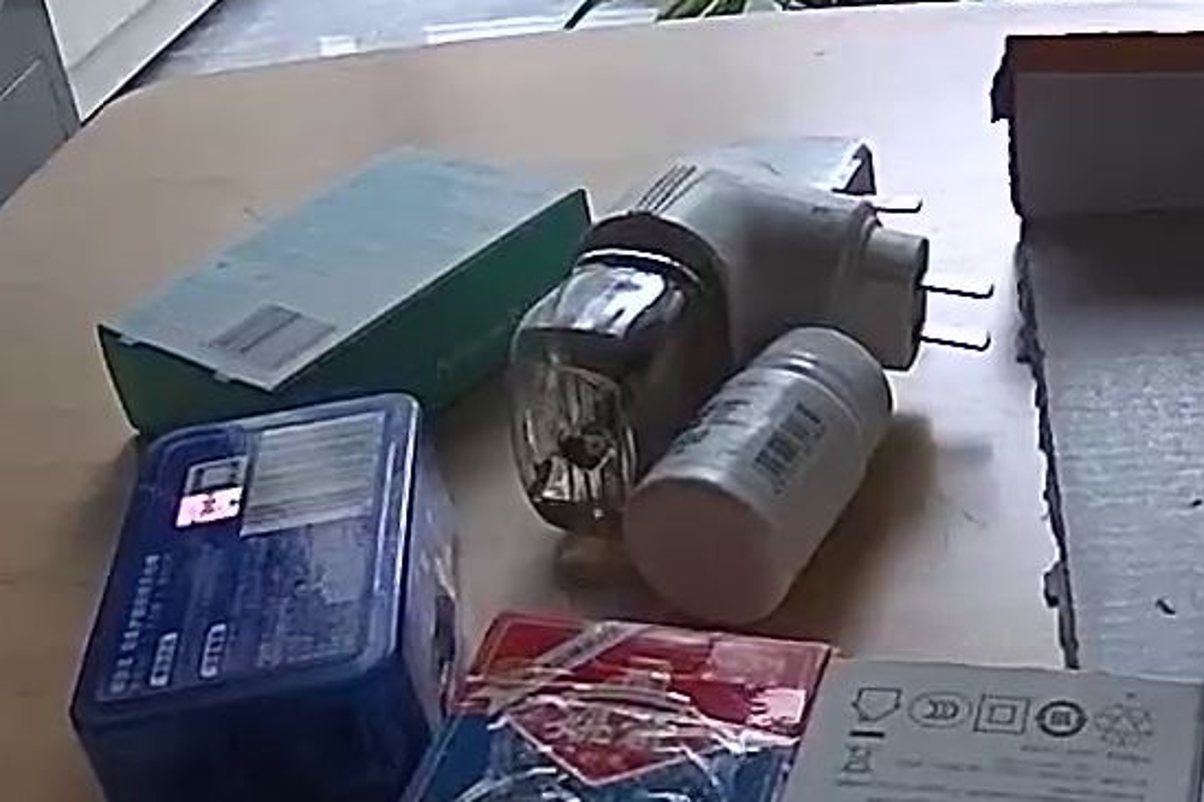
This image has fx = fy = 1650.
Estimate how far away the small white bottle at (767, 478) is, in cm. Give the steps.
True size ≈ 3.1 cm
Endpoints: (693, 426), (835, 526)
Apparent size = sqrt((835 - 693)^2 + (526 - 426)^2) = 174 px
Depth = focal length * true size / apparent size = 1650 * 3.1 / 174 = 29.4 cm
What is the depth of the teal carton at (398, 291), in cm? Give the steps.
True size ≈ 11.9 cm
Endpoints: (136, 433), (583, 192)
Apparent size = sqrt((583 - 136)^2 + (433 - 192)^2) = 508 px
Depth = focal length * true size / apparent size = 1650 * 11.9 / 508 = 38.7 cm
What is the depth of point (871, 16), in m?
0.53
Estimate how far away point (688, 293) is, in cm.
30.8
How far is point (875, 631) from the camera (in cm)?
29.3
